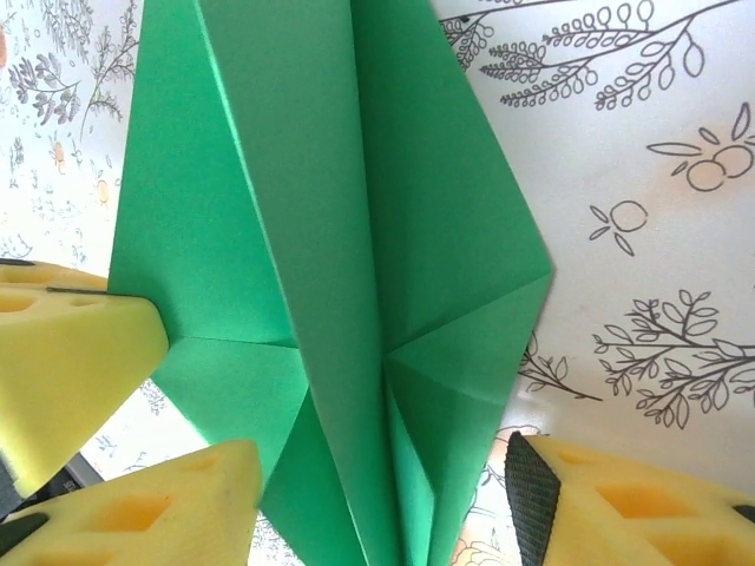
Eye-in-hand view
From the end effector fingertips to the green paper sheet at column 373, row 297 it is 33 millimetres.
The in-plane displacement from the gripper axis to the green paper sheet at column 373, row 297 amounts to 3 millimetres to the left and 26 millimetres up.
